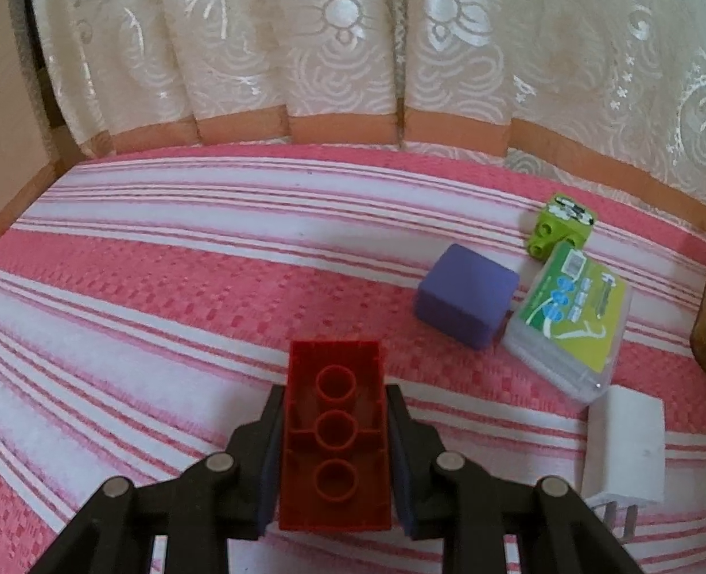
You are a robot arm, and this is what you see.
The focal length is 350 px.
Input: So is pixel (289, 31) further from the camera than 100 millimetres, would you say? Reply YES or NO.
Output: YES
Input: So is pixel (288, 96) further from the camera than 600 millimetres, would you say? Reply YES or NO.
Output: NO
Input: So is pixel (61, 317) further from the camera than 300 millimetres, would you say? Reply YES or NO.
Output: NO
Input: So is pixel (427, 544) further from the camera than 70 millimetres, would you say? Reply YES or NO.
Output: YES
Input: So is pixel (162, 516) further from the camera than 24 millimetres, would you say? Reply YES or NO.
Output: YES
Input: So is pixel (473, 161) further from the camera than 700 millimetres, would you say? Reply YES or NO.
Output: NO
